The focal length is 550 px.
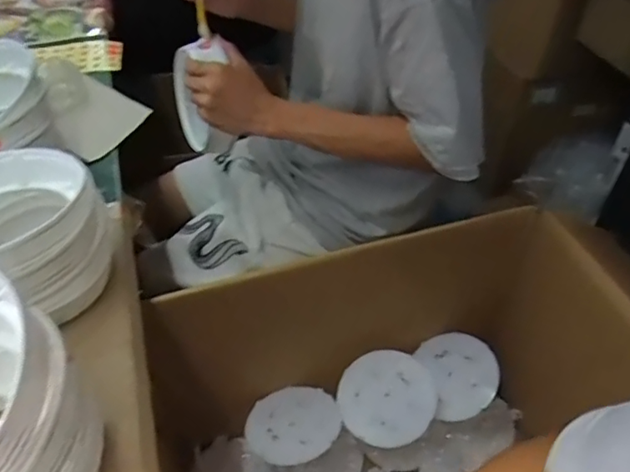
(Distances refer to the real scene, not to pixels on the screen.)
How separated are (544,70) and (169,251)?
41.38 inches

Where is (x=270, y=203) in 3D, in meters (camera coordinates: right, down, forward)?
(-0.066, -0.048, 0.814)

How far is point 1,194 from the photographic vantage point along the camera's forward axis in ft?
1.701

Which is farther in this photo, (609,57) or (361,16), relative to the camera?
(609,57)

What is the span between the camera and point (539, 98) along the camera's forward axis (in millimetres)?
1485

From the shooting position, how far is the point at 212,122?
0.671 m

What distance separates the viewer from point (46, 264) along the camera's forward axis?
0.445 m

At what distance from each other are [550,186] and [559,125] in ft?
0.838

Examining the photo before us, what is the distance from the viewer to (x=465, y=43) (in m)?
0.568

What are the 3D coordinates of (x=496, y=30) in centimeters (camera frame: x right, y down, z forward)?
(43.2, -48.8, 130.2)

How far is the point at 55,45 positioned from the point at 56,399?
2.388ft

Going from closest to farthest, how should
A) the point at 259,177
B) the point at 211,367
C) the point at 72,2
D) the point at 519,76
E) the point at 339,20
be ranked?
the point at 339,20 → the point at 211,367 → the point at 259,177 → the point at 72,2 → the point at 519,76

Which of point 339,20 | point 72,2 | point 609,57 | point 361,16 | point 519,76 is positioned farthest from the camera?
point 519,76

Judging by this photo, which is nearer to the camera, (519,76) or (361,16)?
(361,16)

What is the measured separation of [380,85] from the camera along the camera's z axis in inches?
25.51

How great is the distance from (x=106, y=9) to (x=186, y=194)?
1.151 ft

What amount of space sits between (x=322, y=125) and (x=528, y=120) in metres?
1.117

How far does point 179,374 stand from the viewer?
72.4 centimetres

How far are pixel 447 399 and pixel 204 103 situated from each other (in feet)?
1.725

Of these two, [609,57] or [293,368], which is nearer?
[293,368]

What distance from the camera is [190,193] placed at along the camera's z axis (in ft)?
3.153

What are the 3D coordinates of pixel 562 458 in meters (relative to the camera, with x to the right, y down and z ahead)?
(0.159, 0.142, 0.351)

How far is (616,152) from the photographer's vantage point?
145.3 centimetres
